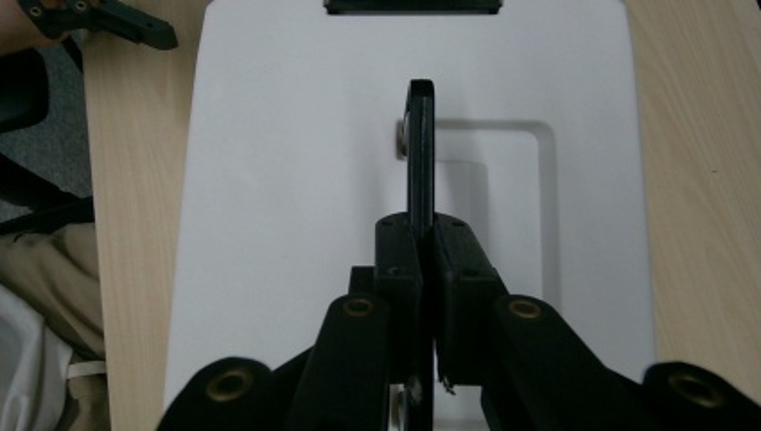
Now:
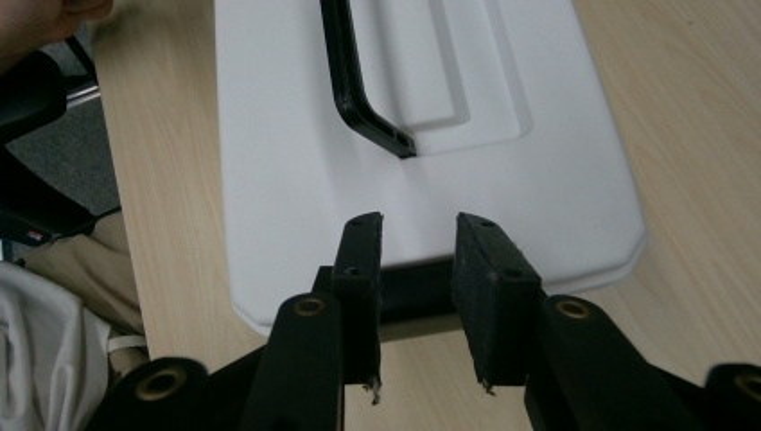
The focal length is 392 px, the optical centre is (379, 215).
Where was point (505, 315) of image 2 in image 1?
on the gripper
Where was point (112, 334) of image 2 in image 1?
[73, 359]
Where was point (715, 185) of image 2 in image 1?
[698, 347]
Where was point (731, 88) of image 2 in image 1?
[736, 251]
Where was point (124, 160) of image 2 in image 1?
[107, 195]
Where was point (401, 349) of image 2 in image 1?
out of view
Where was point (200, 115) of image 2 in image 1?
hidden
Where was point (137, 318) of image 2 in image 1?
[102, 343]
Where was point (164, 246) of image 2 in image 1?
[141, 302]
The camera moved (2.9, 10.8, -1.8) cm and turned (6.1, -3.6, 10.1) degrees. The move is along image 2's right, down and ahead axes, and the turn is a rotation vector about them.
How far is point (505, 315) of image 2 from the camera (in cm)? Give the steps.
In image 1: it moves with the camera, so can't triangulate
Depth by eye ≈ 7.5 cm
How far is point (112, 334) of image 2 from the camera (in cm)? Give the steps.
In image 1: (73, 359)
Lens distortion: small
With the camera's turn undone = (73, 359) rotated by (-6.1, 3.6, -10.1) degrees = (129, 451)
Shift in y = 451 - 334 = 117 px
Pixels from centre = 451 - 215 = 236 px
Depth = (focal length · move down - pixels from centre · move ahead) / shift = (392 · 10.8 - 236 · (-1.8)) / 117 = (4233.6 - (-424.8)) / 117 = 4658.4 / 117 = 39.8 cm
